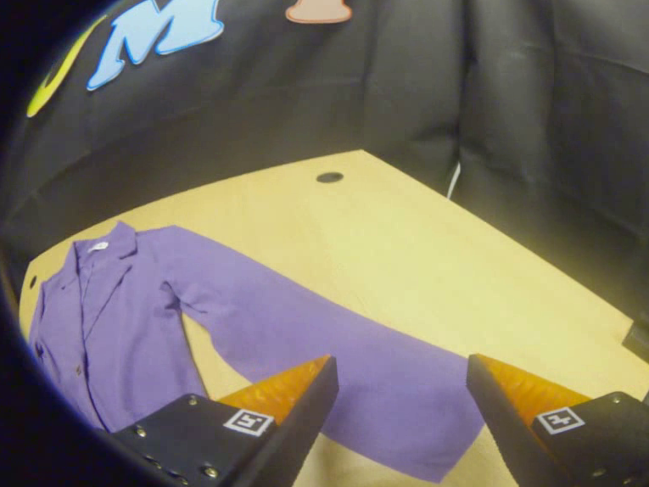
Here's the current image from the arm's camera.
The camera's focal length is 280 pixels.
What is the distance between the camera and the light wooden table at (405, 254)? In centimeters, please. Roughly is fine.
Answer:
About 30 cm from the camera.
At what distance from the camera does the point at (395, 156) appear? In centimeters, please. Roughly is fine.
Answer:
Its depth is about 65 cm.
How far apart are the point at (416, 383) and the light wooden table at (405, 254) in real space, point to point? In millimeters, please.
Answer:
I'd say 170 mm.
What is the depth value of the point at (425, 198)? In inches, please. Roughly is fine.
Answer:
I'd say 16 in.
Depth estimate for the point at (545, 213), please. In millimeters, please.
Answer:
Looks like 434 mm.
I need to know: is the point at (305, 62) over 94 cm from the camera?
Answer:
No
